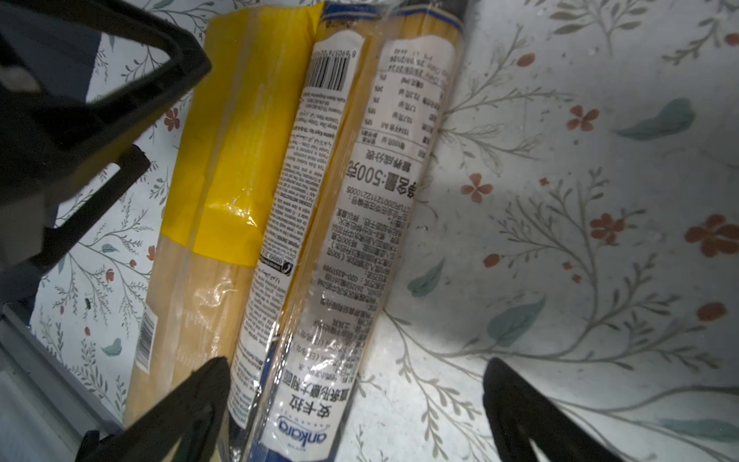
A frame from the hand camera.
Is it the blue-labelled packet located at (x=319, y=239) or the yellow-ended packet located at (x=224, y=160) that's closer to the camera? -> It's the blue-labelled packet.
So how much further back is the point at (x=114, y=218) than the floral mat located at (x=559, y=200), then? -> Something like 10.8 centimetres.
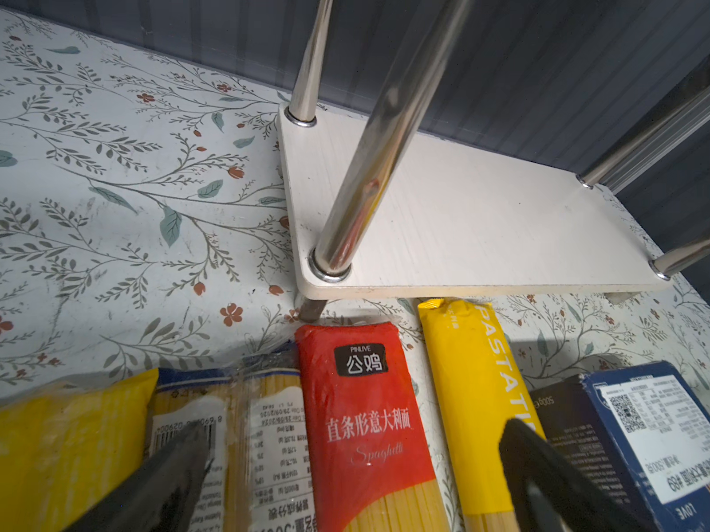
Is it the point at (x=495, y=373) or the point at (x=597, y=506) that's closer to the camera? -> It's the point at (x=597, y=506).
So how much further back is the point at (x=305, y=123) than the red bag located at (x=360, y=415), then? -> Something like 9.2 centimetres.
